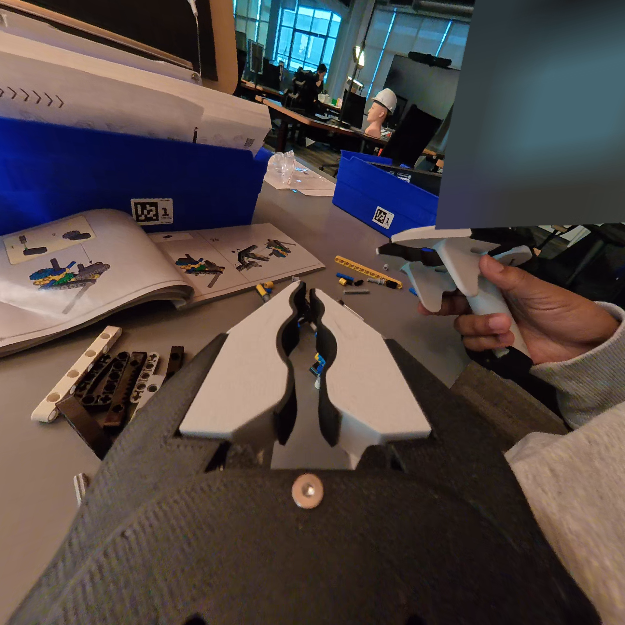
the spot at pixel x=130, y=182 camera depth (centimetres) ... 24.9
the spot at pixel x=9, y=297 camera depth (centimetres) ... 18.2
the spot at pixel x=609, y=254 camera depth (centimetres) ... 138.2
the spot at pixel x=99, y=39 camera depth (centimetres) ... 30.3
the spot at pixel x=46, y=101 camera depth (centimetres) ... 18.6
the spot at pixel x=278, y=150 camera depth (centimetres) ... 233.1
